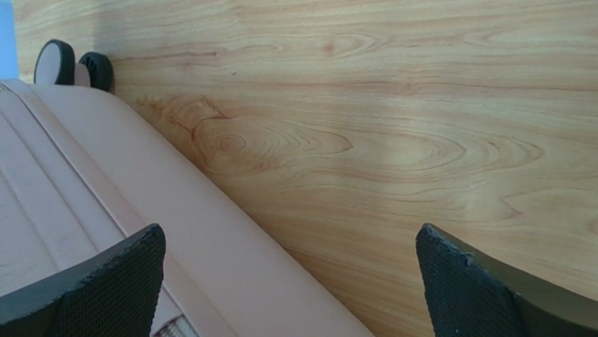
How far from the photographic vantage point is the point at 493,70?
0.193 meters

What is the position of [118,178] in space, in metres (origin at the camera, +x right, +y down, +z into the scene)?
(-0.105, 0.006, 0.267)

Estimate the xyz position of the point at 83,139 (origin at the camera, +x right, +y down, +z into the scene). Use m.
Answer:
(-0.137, -0.018, 0.291)

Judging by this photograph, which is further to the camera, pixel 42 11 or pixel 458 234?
pixel 42 11

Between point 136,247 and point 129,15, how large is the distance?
1.109ft

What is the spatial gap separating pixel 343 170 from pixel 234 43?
0.392 ft

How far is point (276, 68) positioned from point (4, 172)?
6.42 inches

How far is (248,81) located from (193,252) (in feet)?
0.409

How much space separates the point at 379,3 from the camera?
227mm

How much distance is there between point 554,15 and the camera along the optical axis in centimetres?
17.5

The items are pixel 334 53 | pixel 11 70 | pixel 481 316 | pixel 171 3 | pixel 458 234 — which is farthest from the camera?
pixel 11 70

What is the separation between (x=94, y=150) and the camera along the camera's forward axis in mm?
283

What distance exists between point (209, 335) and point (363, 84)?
0.142 m

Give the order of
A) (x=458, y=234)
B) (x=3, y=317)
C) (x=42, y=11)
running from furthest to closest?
(x=42, y=11), (x=458, y=234), (x=3, y=317)

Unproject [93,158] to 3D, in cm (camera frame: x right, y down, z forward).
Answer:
(-12.4, -0.6, 27.4)

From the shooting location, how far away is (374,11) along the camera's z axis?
0.752 ft

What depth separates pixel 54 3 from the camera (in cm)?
51.4

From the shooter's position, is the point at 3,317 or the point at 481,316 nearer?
the point at 3,317

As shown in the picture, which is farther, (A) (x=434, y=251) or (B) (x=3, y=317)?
(A) (x=434, y=251)

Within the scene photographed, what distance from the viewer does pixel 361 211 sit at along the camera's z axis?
9.82 inches

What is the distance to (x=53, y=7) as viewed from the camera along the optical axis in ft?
1.691

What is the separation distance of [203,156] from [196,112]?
0.112 feet

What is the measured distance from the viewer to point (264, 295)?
0.218m
